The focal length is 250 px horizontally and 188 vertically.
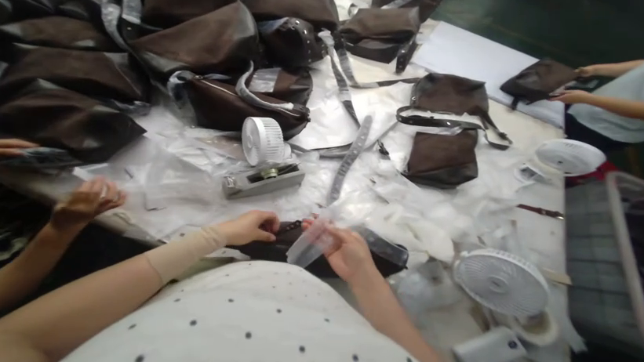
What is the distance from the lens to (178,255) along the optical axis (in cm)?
34.6

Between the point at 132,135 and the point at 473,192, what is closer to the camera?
the point at 132,135

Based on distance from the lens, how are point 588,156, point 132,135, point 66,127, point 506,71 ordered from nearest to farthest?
point 66,127
point 132,135
point 588,156
point 506,71

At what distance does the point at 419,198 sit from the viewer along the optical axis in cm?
76.7

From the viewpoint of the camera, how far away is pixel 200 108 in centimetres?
66.8

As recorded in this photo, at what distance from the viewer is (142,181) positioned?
0.620 m

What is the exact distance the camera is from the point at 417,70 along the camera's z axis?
1051 millimetres

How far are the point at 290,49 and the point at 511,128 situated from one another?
3.265 ft

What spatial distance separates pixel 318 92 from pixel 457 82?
0.577 m

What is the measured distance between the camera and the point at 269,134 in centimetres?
58.7

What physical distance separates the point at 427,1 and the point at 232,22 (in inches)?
43.07

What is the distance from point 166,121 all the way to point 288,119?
394mm

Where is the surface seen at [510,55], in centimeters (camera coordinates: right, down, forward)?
(100.9, -89.1, 126.5)

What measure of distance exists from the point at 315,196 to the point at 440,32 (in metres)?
1.426

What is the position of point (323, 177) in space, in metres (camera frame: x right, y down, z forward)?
(0.002, -0.014, 0.747)

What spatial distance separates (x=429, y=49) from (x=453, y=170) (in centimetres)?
92.3

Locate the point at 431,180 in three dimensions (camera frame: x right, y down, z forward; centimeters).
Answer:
(32.9, -0.4, 78.1)

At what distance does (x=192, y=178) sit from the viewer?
0.603m

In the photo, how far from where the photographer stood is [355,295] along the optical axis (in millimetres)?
412

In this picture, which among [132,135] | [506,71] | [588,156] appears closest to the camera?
[132,135]

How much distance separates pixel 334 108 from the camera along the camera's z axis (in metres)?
0.883

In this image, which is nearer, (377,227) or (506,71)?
(377,227)

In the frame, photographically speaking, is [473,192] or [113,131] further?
[473,192]
